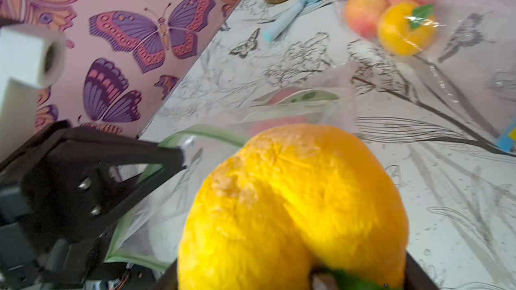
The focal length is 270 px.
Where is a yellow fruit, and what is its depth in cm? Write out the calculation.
Position in the image: (298, 206)
Edge pixels: (181, 240), (407, 240)
Apparent size = 407 − 181 = 226 px
Real size ≈ 6.1 cm
Depth = focal length × real size ÷ apparent size = 270 × 6.1 ÷ 226 = 7.3 cm
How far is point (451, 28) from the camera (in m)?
0.394
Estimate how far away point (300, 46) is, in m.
0.532
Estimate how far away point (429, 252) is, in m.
0.296
